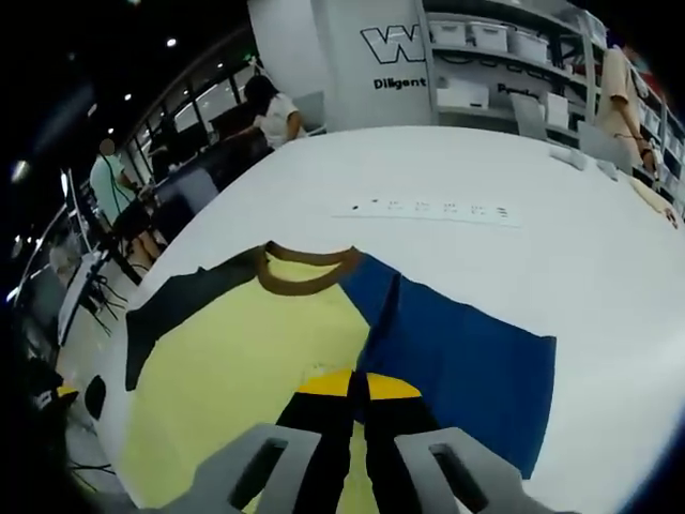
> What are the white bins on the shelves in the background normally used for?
They are normally used for storing and organising items.
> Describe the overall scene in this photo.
A gripper with yellow-marked fingers reaches over a multicoloured shirt spread out on a white table. Behind the table is an indoor workspace with several people, shelves holding white bins, and a pale panel with lettering on it. The edges of the view are dark and curved, as with a fisheye lens.
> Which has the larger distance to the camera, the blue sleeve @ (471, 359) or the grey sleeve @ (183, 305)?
the grey sleeve
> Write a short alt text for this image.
Fisheye view of a robotic gripper above a colour-block shirt on a white table in a busy indoor workspace.
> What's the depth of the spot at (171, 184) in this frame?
around 163.0 centimetres
